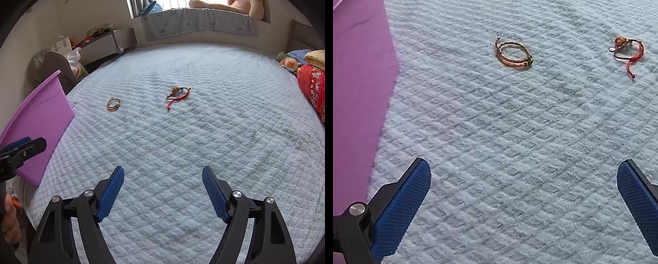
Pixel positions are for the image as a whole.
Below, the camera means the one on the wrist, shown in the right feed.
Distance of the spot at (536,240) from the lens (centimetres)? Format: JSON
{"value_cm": 20.4}
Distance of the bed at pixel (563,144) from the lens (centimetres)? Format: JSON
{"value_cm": 25.5}
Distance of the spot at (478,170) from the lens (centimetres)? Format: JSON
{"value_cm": 24.6}
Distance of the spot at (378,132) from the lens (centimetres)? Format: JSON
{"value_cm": 27.1}
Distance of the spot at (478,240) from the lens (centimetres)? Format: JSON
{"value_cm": 20.7}
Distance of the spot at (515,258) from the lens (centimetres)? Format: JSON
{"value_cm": 19.7}
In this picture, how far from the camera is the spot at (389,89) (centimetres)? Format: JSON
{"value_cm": 30.1}
